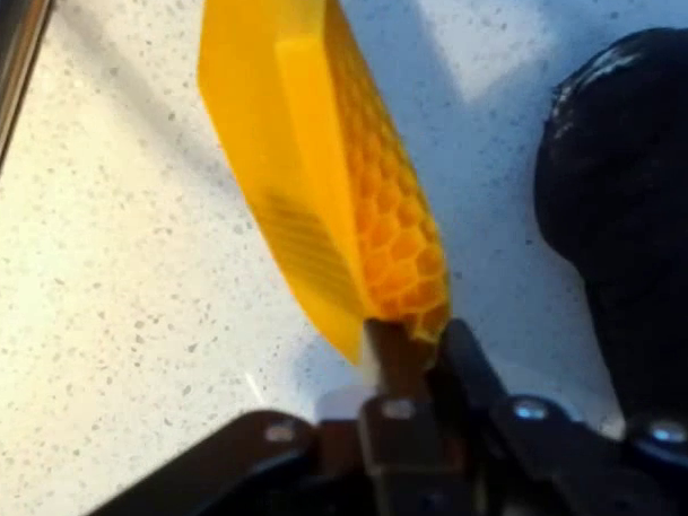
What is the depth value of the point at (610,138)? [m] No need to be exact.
0.33 m.
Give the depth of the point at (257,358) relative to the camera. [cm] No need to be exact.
36 cm.
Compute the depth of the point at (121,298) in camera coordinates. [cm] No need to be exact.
33 cm.
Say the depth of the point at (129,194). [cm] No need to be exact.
32 cm.
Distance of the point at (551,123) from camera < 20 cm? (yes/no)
No.
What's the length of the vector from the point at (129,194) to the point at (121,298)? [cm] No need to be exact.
4 cm.
